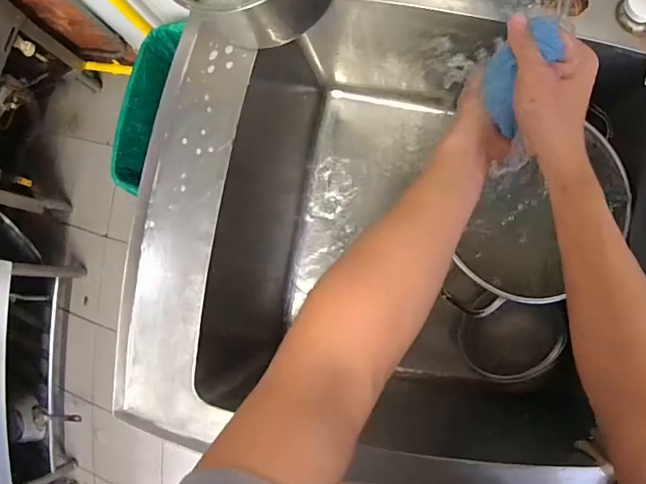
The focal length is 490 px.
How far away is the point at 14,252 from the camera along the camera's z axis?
4.362 feet

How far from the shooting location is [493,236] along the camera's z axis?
0.611 m

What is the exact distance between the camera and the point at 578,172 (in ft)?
1.139

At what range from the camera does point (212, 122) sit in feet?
1.858

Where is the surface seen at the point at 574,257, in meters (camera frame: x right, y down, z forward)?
(0.196, 0.017, 0.353)

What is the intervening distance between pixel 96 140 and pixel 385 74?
1.175 metres

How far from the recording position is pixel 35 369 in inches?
55.70

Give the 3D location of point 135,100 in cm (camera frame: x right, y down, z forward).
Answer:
(-43.1, -29.1, 101.2)

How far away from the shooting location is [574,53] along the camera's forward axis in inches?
13.44

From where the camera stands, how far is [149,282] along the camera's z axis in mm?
581

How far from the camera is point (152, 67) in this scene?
39.67 inches

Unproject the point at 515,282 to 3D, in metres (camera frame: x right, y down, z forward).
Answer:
(0.243, 0.056, 0.597)

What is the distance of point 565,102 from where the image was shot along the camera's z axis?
0.347 metres
